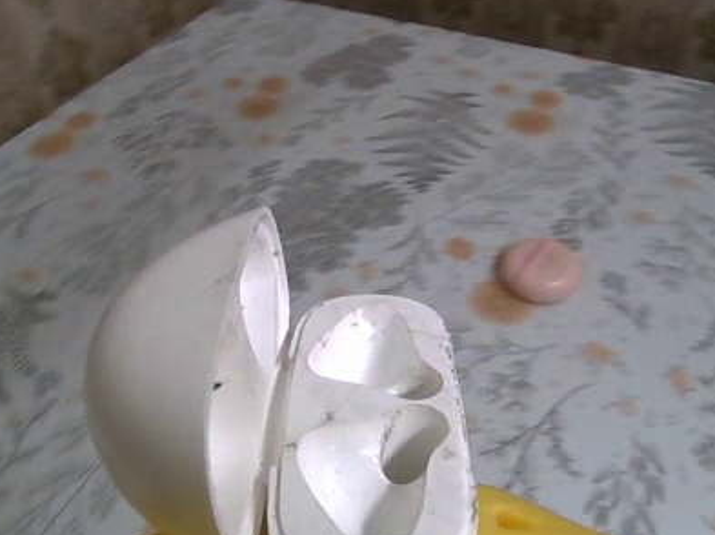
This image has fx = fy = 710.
If the gripper is at the image centre, which way, right or left, must it move in the image to get away from the pink round disc?
A: right
B: left
=> B
Suppose the pink round disc and a cup placed at the exact middle of the image trade positions. Which way does the cup travel, right or left?
A: right
B: left
=> A
